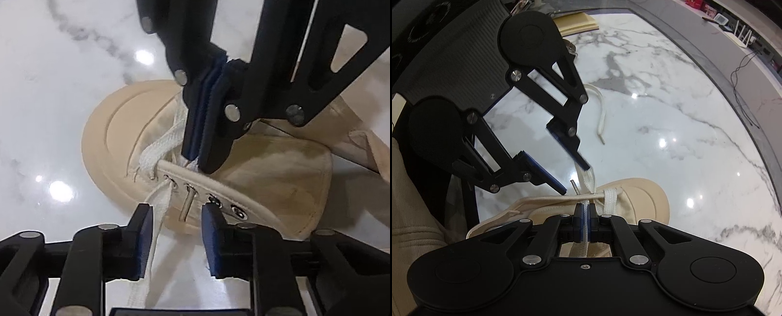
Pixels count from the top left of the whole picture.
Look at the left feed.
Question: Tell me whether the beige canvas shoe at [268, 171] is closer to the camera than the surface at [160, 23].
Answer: No

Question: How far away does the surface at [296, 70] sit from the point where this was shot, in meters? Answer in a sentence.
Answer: The surface at [296, 70] is at a depth of 0.107 meters.

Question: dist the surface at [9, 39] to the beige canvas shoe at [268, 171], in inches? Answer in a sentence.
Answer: From the surface at [9, 39] to the beige canvas shoe at [268, 171] it is 14.0 inches.

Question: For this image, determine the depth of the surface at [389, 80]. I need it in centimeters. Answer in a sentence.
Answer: Seen from the camera, the surface at [389, 80] lies at a depth of 27.8 centimeters.

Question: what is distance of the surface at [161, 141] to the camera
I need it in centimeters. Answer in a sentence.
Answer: Along the camera's viewing axis, the surface at [161, 141] is 19.2 centimeters out.

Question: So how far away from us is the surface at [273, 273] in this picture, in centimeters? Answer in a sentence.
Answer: In camera coordinates, the surface at [273, 273] has a depth of 8.8 centimeters.

